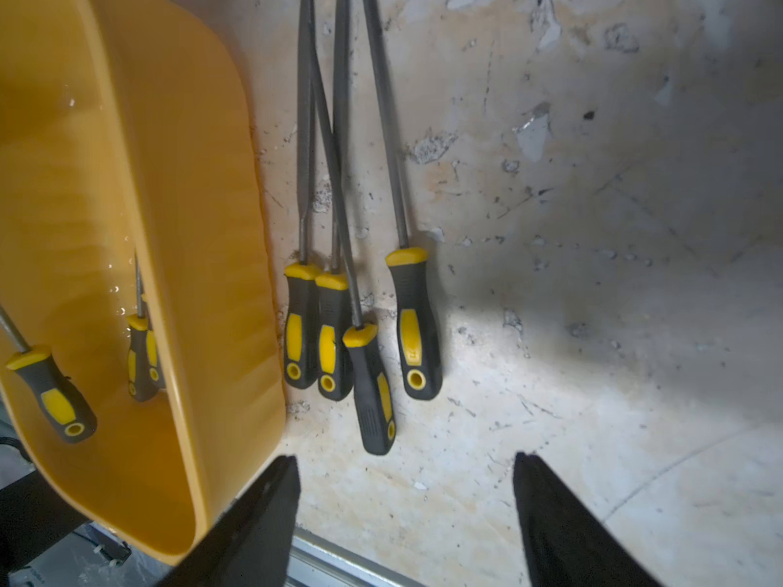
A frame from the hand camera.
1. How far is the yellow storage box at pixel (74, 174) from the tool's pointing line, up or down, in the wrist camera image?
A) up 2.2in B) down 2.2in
A
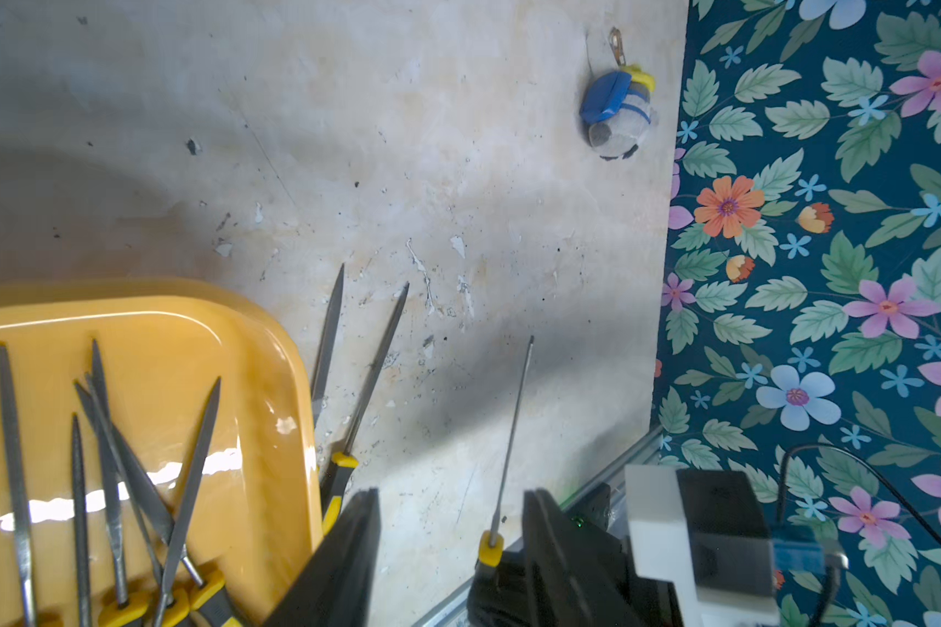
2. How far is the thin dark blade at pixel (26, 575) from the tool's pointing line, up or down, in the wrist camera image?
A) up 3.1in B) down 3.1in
B
